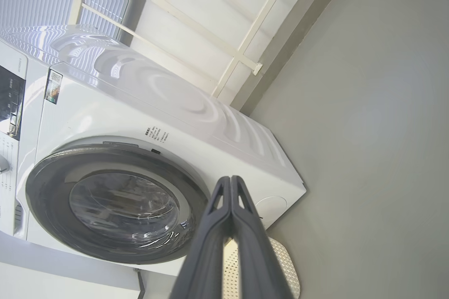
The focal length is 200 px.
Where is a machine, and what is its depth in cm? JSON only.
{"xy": [133, 107], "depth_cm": 40.0}
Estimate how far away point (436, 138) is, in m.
0.372
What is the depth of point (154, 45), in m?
1.066
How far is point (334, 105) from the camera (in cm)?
65.4
